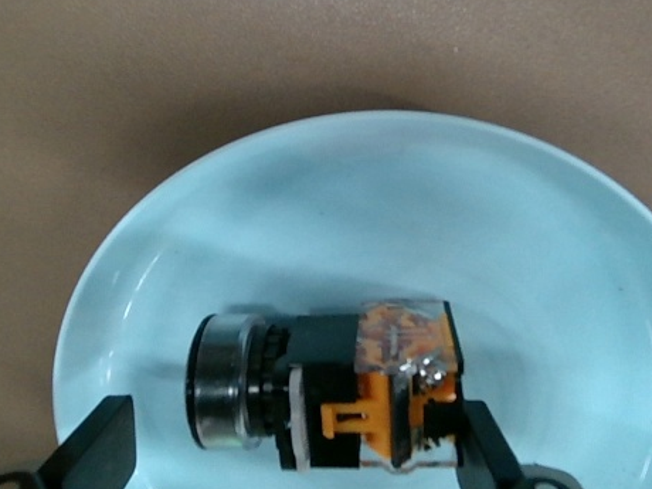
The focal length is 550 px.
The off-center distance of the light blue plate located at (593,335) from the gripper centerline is 0.082 m right.
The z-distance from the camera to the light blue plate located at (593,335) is 0.151 m.
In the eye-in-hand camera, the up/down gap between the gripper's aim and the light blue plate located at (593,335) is 0.027 m up.
